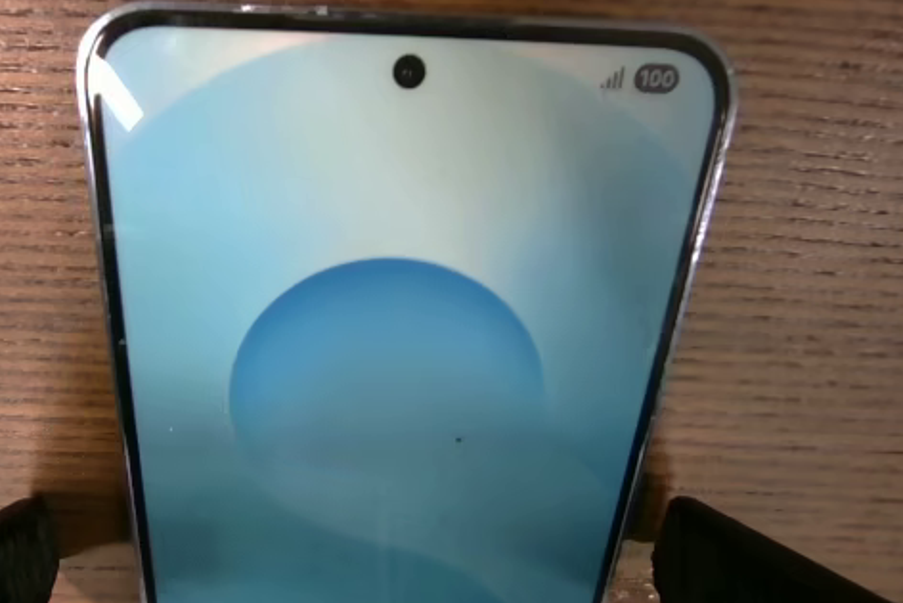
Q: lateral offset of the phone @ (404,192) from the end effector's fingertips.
right by 0.6 cm
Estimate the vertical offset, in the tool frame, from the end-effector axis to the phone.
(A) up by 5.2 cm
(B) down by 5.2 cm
(A) up by 5.2 cm
